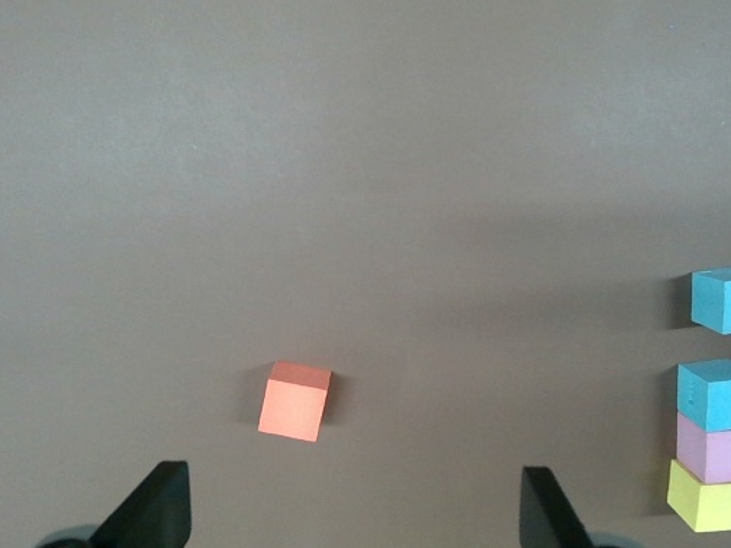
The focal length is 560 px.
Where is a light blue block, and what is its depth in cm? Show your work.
Location: (717, 389)
Opposite edges: (720, 360), (720, 429)
Apparent size = 429 − 360 = 69 px
Actual size ≈ 8.0 cm
Depth = focal length × actual size / apparent size = 560 × 8.0 / 69 = 64.9 cm
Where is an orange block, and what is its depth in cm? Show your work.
Location: (295, 393)
Opposite edges: (287, 436), (302, 366)
Apparent size = √((302 − 287)² + (436 − 366)²) = 72 px
Actual size ≈ 7.6 cm
Depth = focal length × actual size / apparent size = 560 × 7.6 / 72 = 59.1 cm
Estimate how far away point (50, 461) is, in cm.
64.6
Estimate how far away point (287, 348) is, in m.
0.632
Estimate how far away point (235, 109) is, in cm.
57.8
